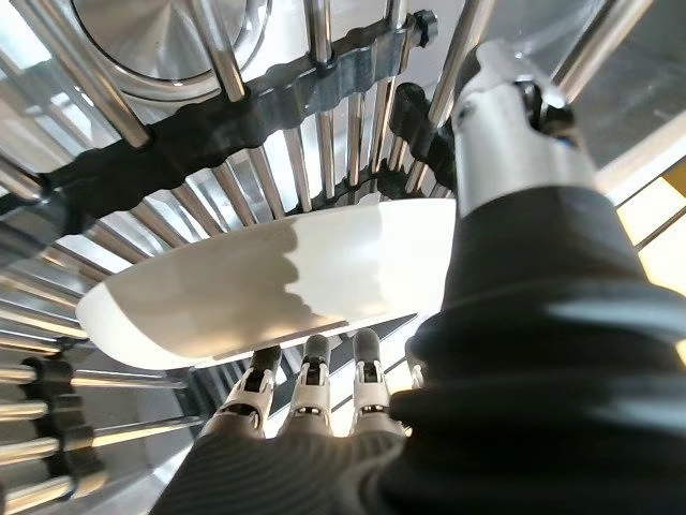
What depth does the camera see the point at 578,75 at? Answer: 8.2 centimeters.
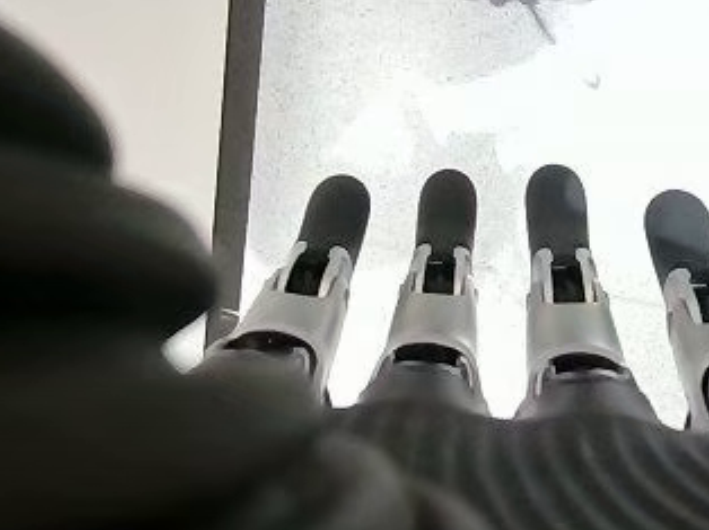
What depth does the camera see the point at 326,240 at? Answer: 12.7 centimeters.
